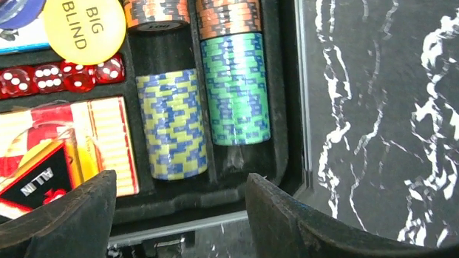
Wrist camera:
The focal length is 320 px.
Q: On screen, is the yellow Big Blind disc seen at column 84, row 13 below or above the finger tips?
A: Above
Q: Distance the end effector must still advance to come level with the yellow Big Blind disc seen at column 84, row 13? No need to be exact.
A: About 10 cm
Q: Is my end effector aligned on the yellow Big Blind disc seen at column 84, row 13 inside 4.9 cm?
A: No
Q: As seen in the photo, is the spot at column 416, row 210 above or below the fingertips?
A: Below
